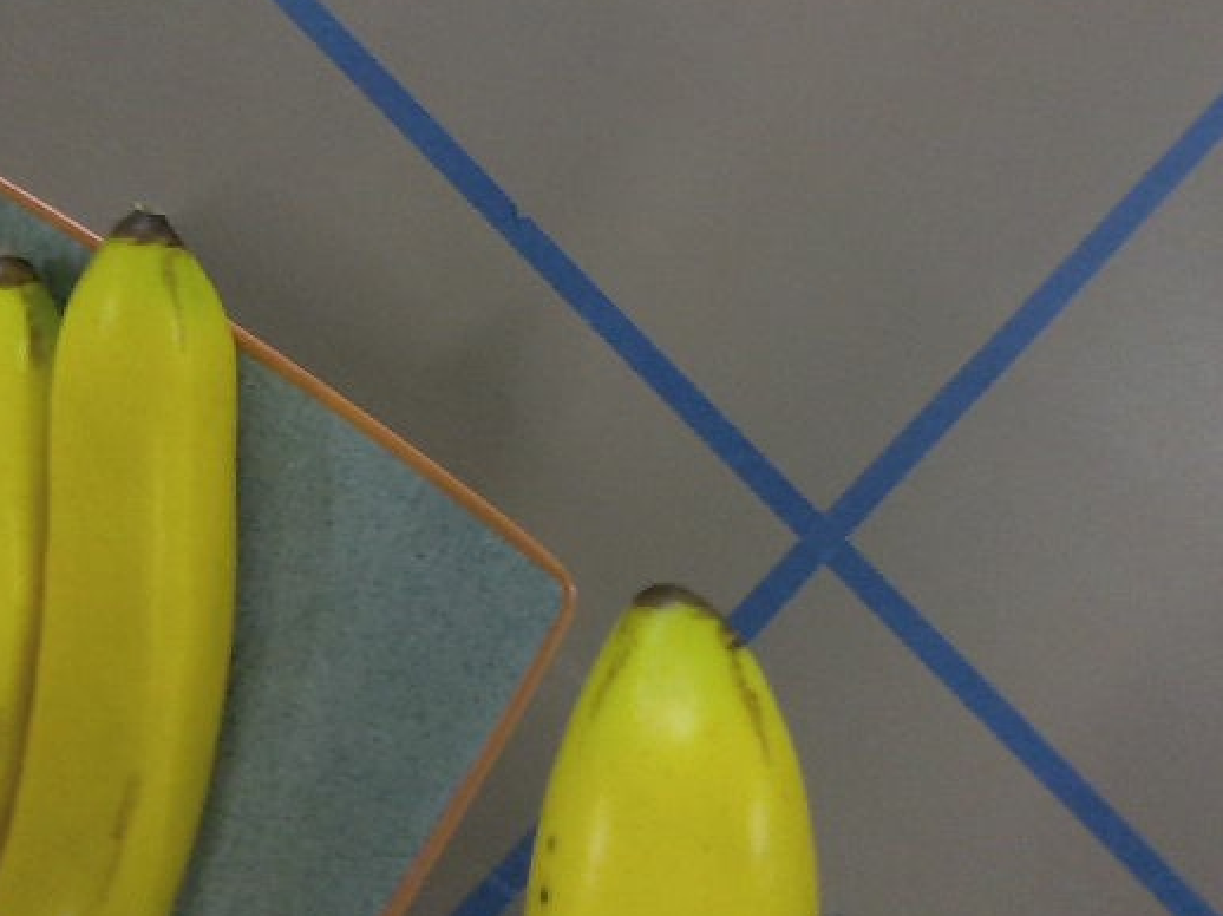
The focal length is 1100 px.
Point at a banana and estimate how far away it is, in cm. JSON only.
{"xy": [671, 843], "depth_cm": 13.7}
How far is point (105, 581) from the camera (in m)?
0.237
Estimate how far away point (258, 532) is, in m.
0.268
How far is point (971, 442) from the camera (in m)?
0.335
